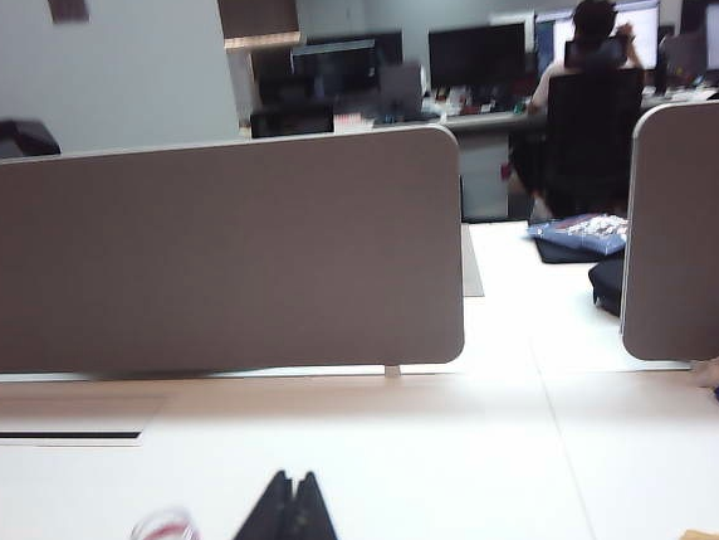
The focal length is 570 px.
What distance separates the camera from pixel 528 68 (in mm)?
3842

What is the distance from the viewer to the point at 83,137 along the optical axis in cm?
214.2

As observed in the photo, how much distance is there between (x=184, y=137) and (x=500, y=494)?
2.188m

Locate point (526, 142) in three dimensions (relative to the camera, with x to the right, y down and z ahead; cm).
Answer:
(97.9, -74.7, 339.1)

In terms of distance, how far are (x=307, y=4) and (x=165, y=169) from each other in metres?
4.839

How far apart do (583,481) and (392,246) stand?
335 mm

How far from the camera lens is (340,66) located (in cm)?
418.3

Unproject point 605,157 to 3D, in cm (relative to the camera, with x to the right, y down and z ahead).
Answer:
(125.8, -57.3, 296.4)

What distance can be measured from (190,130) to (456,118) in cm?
181.1

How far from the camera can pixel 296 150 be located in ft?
2.238

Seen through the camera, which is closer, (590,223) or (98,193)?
(98,193)

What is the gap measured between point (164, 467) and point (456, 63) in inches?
145.43

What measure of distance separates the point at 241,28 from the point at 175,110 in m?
2.840

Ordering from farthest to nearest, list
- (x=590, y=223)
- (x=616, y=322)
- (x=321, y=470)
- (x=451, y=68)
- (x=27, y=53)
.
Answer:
1. (x=451, y=68)
2. (x=27, y=53)
3. (x=590, y=223)
4. (x=616, y=322)
5. (x=321, y=470)

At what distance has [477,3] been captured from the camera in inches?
192.26

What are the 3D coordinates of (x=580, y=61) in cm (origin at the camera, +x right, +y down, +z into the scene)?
(111.2, -105.2, 292.2)

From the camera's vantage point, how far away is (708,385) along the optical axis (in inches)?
28.34

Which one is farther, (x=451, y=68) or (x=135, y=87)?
(x=451, y=68)

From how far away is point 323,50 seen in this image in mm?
4122

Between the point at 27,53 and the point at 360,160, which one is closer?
the point at 360,160

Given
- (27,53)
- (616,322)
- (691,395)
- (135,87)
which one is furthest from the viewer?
(135,87)

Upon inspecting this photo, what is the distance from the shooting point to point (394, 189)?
689 millimetres

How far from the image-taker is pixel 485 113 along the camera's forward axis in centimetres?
365.0
